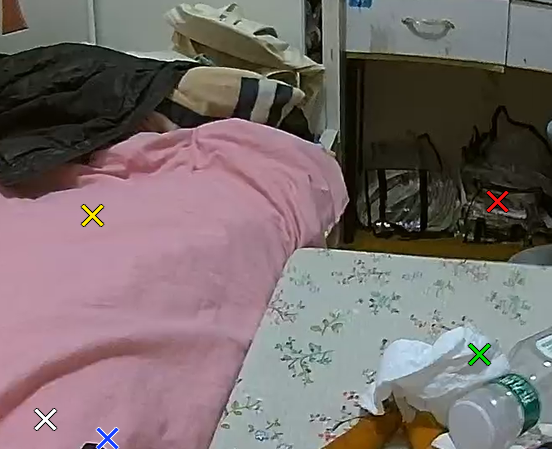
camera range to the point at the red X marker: 59.8 inches.
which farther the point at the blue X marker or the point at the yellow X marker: The point at the yellow X marker.
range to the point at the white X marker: 10.2 inches.
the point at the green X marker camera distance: 11.0 inches.
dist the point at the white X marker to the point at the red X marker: 60.0 inches.
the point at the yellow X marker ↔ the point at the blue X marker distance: 12.3 inches.
